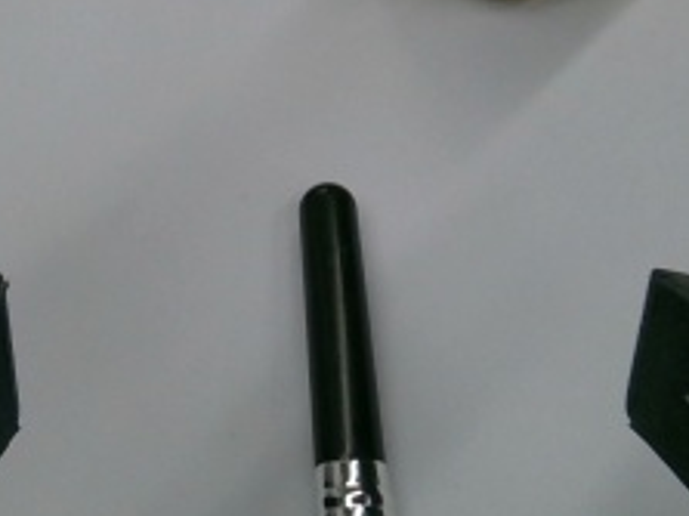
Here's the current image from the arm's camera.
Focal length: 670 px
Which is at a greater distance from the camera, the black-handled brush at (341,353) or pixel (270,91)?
Pixel (270,91).
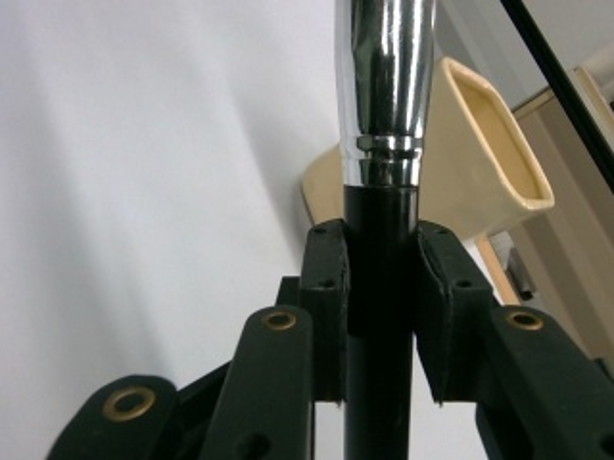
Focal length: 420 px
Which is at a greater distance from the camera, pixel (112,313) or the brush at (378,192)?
Pixel (112,313).
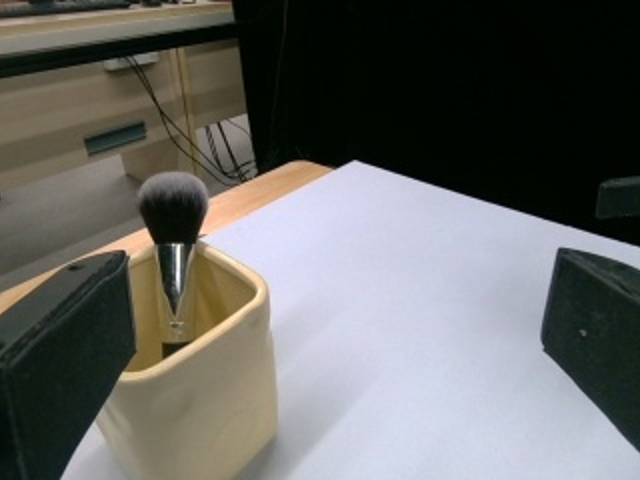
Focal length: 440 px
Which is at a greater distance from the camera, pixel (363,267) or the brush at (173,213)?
Pixel (363,267).
